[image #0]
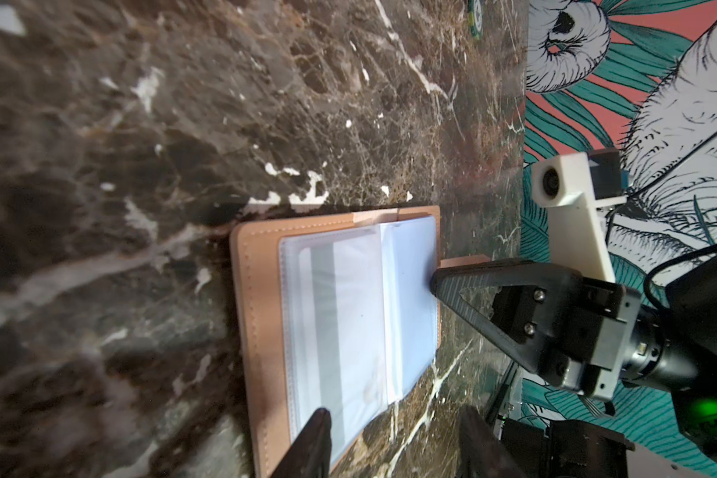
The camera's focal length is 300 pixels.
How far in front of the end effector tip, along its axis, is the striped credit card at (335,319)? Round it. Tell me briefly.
4 centimeters more.
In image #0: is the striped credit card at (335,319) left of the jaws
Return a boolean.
true
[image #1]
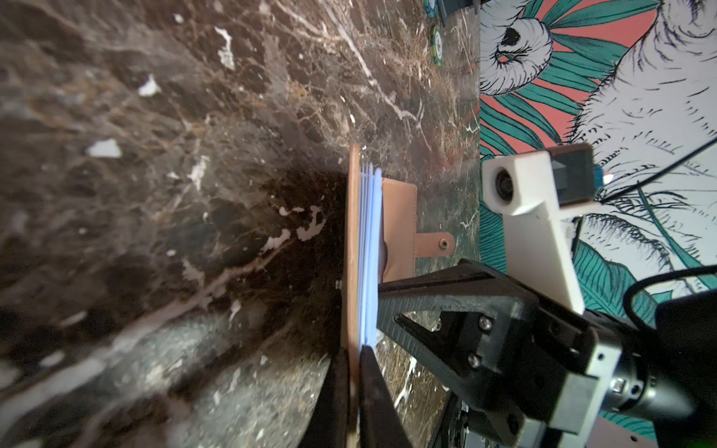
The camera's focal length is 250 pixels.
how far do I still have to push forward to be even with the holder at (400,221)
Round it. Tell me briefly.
Something like 11 centimeters.
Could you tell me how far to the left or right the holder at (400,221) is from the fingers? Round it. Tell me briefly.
Roughly 4 centimeters to the right for the holder at (400,221).
